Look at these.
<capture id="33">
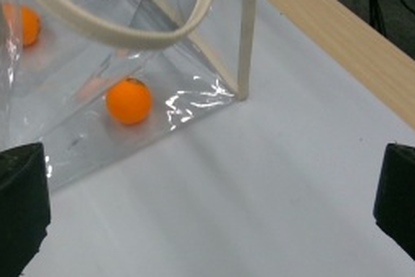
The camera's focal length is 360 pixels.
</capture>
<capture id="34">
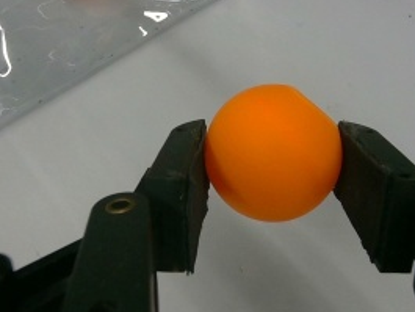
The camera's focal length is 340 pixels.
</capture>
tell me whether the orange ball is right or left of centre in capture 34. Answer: right
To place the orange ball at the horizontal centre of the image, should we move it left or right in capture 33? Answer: right
